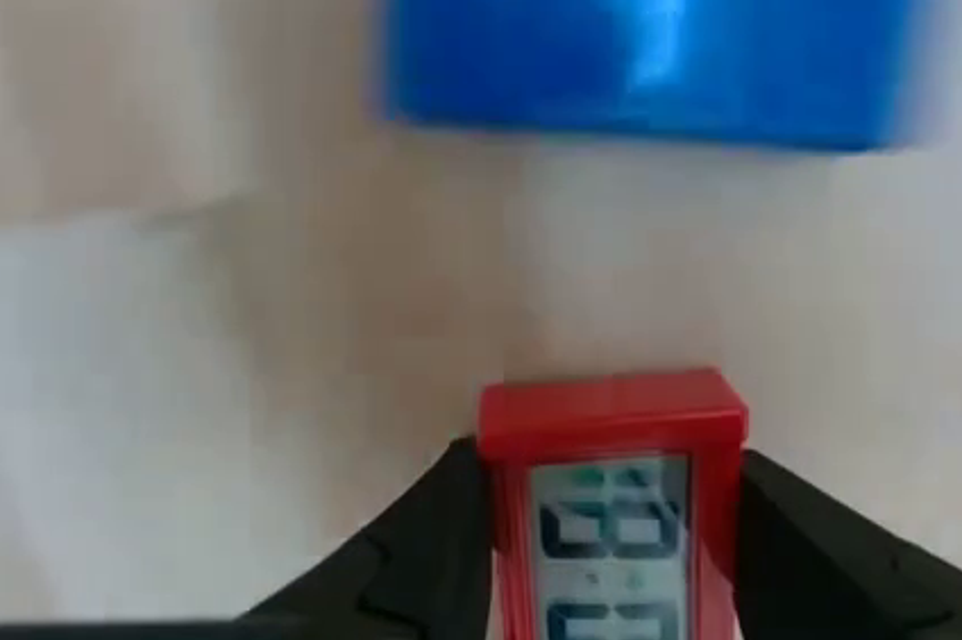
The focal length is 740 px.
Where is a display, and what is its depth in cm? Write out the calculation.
Pixel: (609, 504)
Endpoints: (535, 594), (687, 588)
Size in pixels = sqrt((687 - 535)^2 + (594 - 588)^2) = 152 px
True size: about 2.1 cm
Depth = focal length * true size / size in pixels = 740 * 2.1 / 152 = 10.2 cm
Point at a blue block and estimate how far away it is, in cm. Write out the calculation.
Pixel: (718, 39)
Endpoints: (389, 44), (908, 44)
Size in pixels = 908 - 389 = 519 px
True size: about 6.1 cm
Depth = focal length * true size / size in pixels = 740 * 6.1 / 519 = 8.7 cm
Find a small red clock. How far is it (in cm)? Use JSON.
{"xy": [613, 450], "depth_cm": 9.3}
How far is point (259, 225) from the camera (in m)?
0.103
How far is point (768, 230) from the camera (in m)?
0.109
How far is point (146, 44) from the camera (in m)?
0.095
